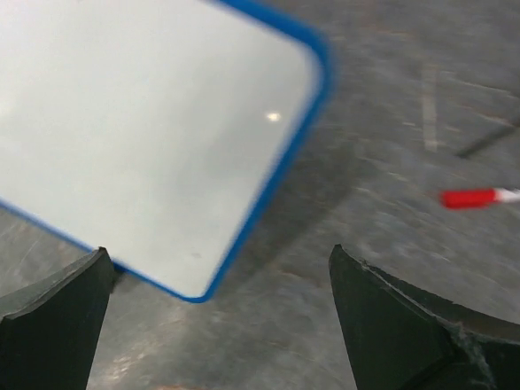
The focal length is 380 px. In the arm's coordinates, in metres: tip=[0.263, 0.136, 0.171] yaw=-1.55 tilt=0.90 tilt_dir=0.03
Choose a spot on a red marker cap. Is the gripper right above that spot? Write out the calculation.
Red marker cap: pixel (476, 198)
Where the gripper would land: (225, 243)
Offset right in the image ≈ 0.196 m
Offset up in the image ≈ 0.029 m
Image right, in the arm's axes = (cos(yaw), sin(yaw)) = (cos(-1.55), sin(-1.55)) = (0.021, -1.000)
Image up, in the arm's axes = (-sin(yaw), cos(yaw)) = (1.000, 0.021)
Move = offset right · image right + offset up · image up = 0.196 · (0.021, -1.000) + 0.029 · (1.000, 0.021) = (0.033, -0.195) m
New position = tip + move = (0.263, 0.136) + (0.033, -0.195) = (0.296, -0.059) m
Distance to move = √(0.033² + (-0.195)²) = 0.198 m
Lined up (within 0.02 m)? 0.198 ≥ 0.02, so no
